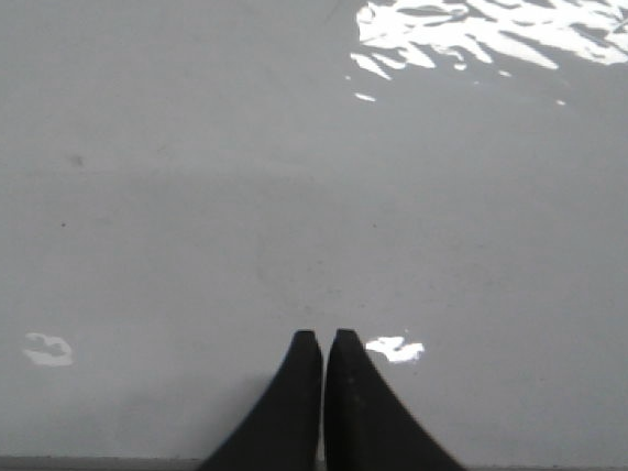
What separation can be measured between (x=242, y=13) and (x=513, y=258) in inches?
3.89

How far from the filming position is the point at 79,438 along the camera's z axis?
13.8 centimetres

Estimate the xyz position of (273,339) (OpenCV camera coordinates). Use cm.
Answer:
(-1.0, 2.6, 13.8)

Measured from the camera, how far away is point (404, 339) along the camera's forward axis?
138mm

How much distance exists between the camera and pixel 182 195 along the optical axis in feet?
0.469

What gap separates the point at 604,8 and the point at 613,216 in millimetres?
61

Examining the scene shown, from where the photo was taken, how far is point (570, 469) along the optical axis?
0.436 feet

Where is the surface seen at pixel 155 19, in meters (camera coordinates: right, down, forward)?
(-0.044, -0.060, 0.150)

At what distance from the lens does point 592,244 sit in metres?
0.142

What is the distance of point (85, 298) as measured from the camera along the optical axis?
14.1 cm

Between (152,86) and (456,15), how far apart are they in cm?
8.7

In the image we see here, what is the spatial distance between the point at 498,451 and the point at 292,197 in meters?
0.081

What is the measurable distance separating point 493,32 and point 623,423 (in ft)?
0.352

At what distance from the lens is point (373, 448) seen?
0.073m

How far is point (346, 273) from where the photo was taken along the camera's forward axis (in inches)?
5.48

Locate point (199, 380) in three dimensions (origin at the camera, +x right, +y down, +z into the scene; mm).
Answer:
(-28, 36, 138)

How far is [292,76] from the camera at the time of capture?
0.481ft

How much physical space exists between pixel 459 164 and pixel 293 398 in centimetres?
8.4
